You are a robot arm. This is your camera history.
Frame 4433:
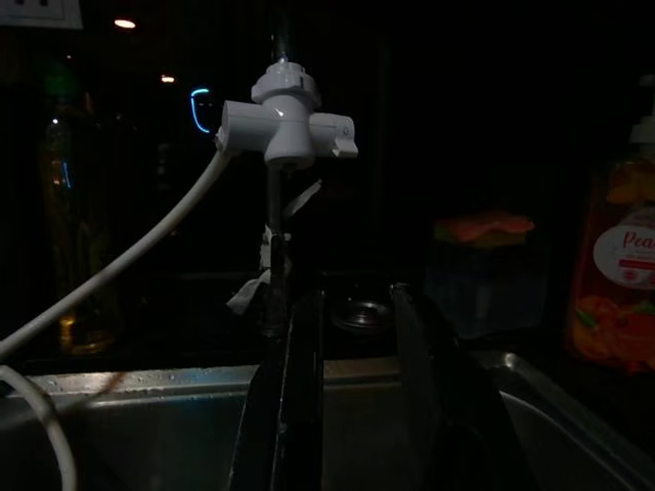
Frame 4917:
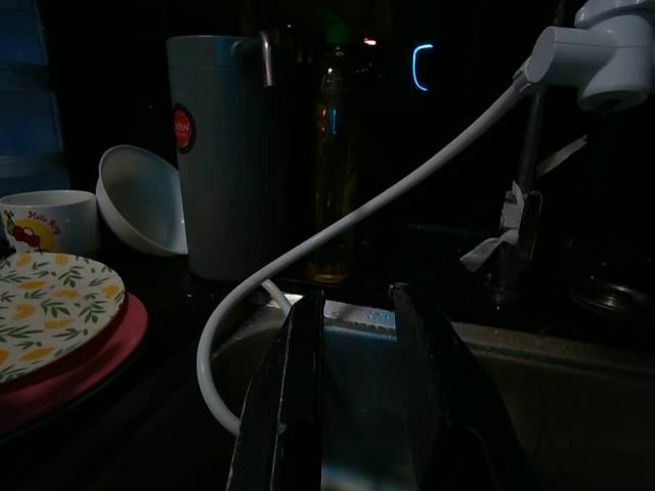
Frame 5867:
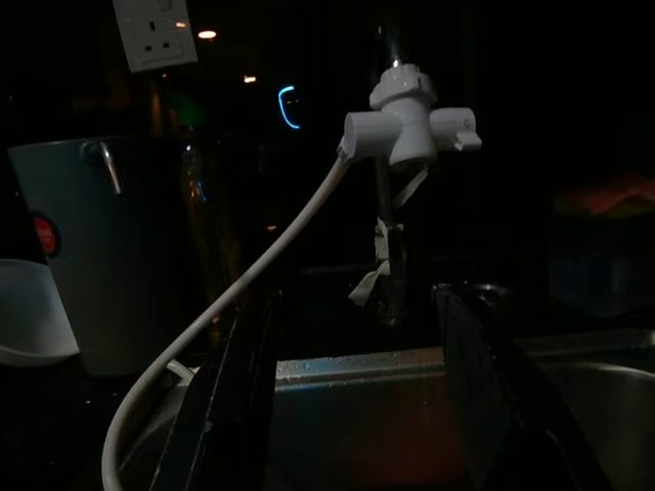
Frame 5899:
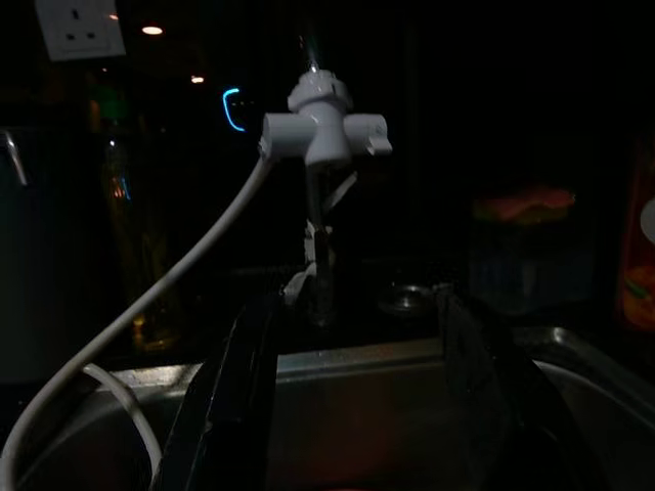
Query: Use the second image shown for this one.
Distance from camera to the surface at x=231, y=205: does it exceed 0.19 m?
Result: yep
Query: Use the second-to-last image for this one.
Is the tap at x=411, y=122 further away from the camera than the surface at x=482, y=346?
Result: yep
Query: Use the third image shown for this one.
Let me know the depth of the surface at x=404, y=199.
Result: It's 0.450 m away.
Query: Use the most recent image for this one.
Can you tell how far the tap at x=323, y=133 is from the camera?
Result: About 0.267 m from the camera.
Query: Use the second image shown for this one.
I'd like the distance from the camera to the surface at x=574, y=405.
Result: That's 0.372 m.
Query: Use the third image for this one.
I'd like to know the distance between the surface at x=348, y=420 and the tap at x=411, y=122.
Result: That's roughly 0.308 m.
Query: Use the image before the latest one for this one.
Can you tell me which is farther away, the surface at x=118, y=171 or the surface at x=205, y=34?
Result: Probably the surface at x=205, y=34.
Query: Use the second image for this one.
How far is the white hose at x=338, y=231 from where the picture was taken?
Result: Around 0.378 m.
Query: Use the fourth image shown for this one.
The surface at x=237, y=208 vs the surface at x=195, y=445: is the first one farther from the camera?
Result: yep
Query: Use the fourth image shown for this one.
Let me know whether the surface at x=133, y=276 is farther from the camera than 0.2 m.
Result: yep
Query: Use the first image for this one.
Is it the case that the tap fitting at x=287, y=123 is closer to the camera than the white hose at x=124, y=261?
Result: yep
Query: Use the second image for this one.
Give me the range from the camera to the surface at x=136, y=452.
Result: The depth is 0.271 m.
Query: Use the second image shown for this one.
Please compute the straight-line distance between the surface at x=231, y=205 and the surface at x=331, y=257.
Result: It's about 0.126 m.
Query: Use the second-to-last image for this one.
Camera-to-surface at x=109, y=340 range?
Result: It's about 0.415 m away.
